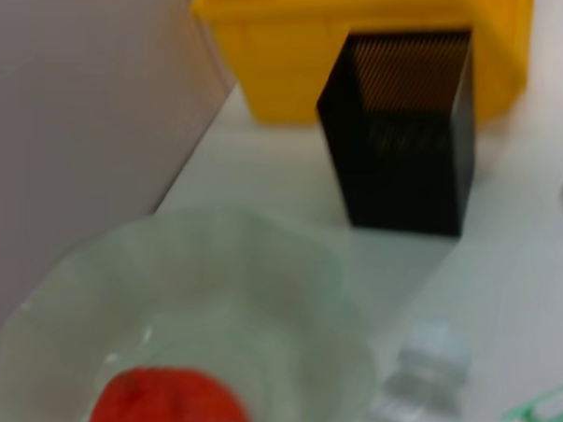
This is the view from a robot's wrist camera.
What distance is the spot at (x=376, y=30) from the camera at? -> 33.8 centimetres
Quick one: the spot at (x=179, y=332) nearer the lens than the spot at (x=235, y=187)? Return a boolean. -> true
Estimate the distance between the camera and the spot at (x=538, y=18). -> 48.7 centimetres
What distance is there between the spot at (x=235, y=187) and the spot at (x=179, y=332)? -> 12.8 centimetres
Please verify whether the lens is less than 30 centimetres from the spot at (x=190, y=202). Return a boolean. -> false
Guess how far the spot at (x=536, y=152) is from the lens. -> 38.8 centimetres
